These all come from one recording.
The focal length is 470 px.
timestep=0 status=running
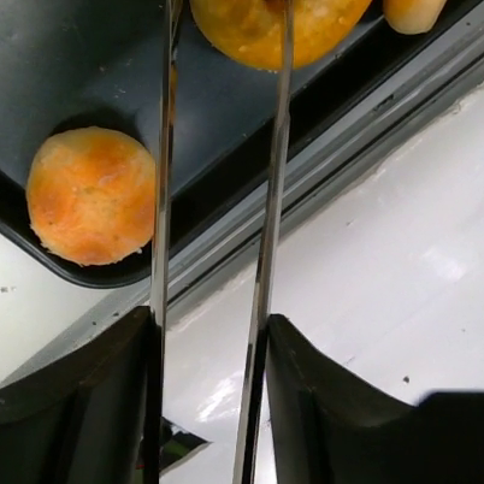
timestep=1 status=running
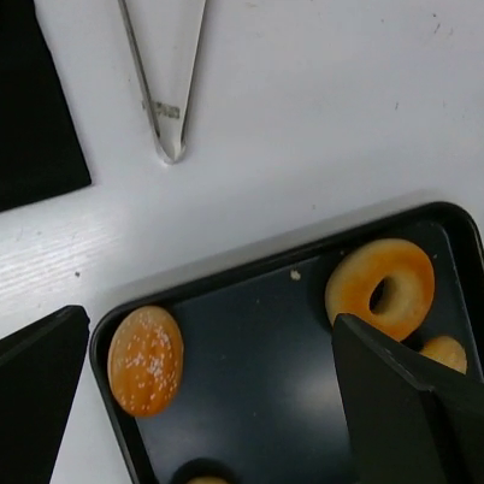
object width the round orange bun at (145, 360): 54 millimeters
